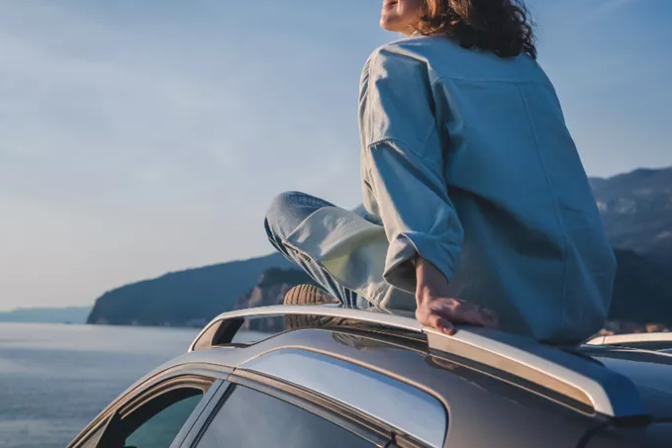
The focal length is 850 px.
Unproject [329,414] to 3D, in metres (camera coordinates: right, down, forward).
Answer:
(-0.02, 0.36, 1.61)

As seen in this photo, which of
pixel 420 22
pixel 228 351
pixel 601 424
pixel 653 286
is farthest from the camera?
pixel 653 286

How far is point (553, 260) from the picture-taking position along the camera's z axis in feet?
7.61

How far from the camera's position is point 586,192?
243cm

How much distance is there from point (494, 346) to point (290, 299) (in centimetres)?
144

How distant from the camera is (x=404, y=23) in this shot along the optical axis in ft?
9.03

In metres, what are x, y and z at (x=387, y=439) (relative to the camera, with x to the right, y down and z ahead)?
(0.08, 0.35, 1.42)

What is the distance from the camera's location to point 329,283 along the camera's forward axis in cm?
263

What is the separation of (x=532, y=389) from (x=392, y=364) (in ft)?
1.01

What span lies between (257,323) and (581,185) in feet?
3.23

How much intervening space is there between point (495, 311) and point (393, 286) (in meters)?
0.28

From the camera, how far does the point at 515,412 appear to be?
1.26m

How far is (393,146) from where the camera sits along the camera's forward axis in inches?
86.5

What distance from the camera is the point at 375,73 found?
2318mm

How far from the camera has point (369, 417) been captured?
4.89 ft

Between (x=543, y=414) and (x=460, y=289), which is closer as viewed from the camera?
(x=543, y=414)

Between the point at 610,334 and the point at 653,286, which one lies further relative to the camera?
the point at 653,286

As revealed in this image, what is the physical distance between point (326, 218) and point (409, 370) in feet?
3.30

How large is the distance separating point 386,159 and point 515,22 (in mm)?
713

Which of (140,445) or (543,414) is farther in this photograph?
(140,445)

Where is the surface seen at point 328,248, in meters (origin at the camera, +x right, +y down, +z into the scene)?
(-0.02, 0.07, 2.42)

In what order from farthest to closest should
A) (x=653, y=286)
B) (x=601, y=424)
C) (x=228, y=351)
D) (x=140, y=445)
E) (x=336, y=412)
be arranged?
(x=653, y=286) > (x=140, y=445) > (x=228, y=351) > (x=336, y=412) > (x=601, y=424)

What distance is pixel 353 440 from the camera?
150 cm
